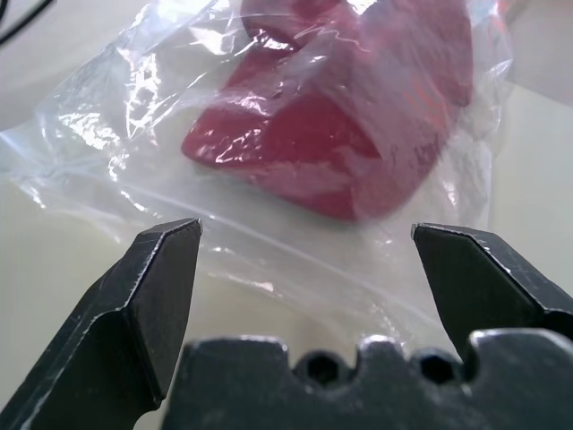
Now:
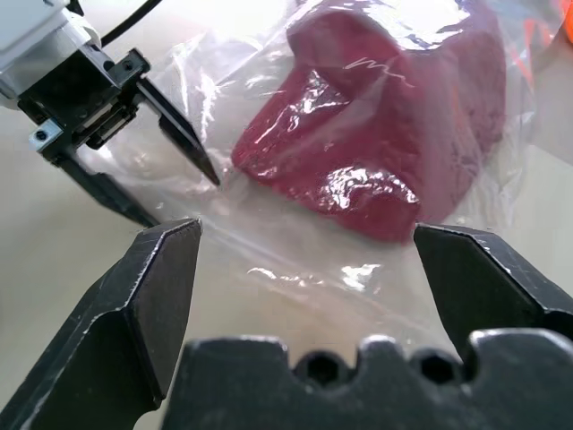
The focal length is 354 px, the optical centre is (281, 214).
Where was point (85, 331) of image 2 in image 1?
on the gripper
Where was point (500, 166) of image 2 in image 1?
[478, 123]
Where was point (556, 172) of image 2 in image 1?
[537, 125]
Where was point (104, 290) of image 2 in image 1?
on the gripper
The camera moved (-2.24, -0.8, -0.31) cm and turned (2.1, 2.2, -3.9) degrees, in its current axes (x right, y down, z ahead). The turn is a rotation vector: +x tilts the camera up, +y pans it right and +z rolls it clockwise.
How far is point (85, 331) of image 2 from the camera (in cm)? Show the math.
Match in image 1: it moves with the camera, so can't triangulate
Depth by eye: about 5.4 cm
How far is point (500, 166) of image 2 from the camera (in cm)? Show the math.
Match in image 1: (478, 123)
Lens distortion: small
Corrected for the turn = (478, 123) rotated by (-2.1, -2.2, 3.9) degrees = (464, 151)
Shift in x = 464 - 500 = -36 px
Pixels from centre = 464 - 281 = 183 px
Depth = (focal length * move right - pixels from centre * move ahead) / shift = (354 * (-2.24) - 183 * (-0.31)) / (-36) = (-792.96 - (-56.73)) / (-36) = -736.23 / (-36) = 20.5 cm
